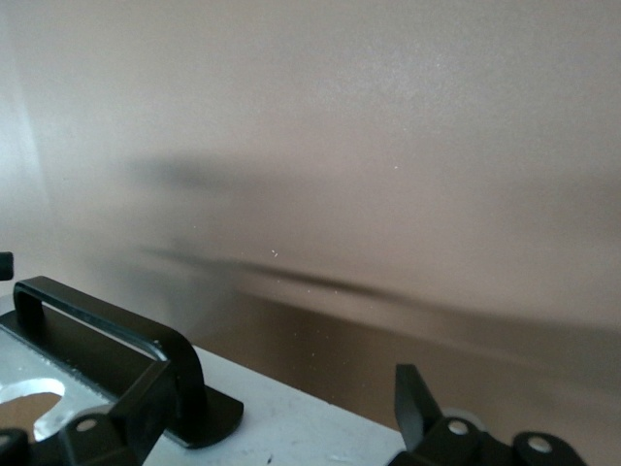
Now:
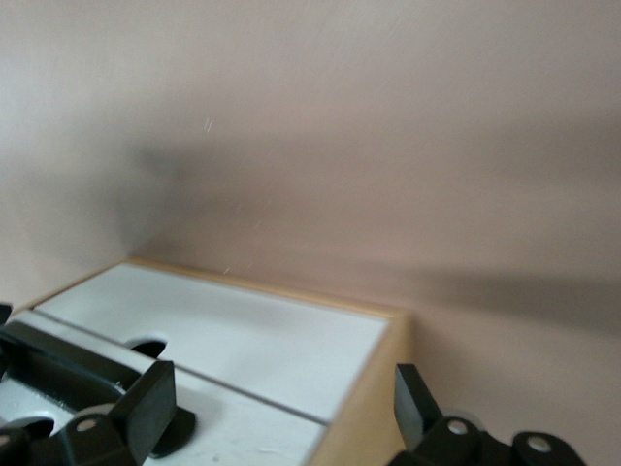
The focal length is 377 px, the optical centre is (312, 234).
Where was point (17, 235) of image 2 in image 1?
hidden
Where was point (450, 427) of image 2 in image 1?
on the gripper
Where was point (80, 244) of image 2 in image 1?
hidden
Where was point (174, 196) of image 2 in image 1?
[231, 311]
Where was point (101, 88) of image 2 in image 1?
[174, 201]
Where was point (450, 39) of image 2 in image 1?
[547, 233]
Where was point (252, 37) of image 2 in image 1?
[335, 189]
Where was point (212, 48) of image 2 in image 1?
[292, 190]
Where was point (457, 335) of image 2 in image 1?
out of view
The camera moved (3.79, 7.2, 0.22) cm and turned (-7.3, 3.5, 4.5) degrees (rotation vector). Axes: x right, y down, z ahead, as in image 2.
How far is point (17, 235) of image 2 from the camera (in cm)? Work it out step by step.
Match in image 1: hidden, so can't triangulate
Estimated depth ~ 57.4 cm
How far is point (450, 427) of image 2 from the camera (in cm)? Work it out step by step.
Match in image 1: it moves with the camera, so can't triangulate
Estimated depth ~ 10.3 cm
